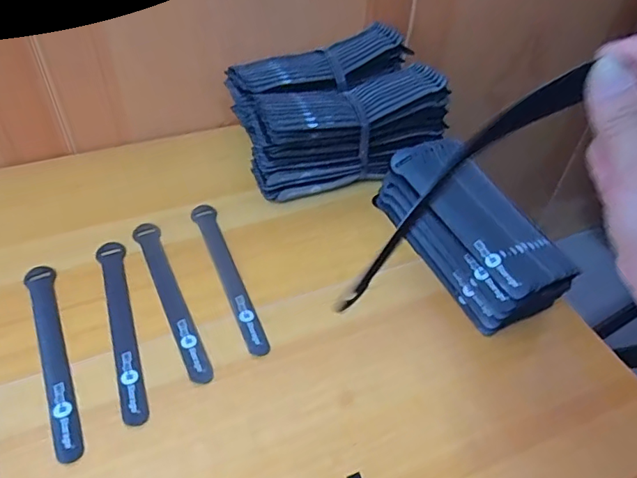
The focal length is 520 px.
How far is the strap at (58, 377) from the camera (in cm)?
43.3
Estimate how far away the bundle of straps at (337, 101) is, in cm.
59.6
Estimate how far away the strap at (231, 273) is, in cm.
50.1
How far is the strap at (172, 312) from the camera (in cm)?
47.8
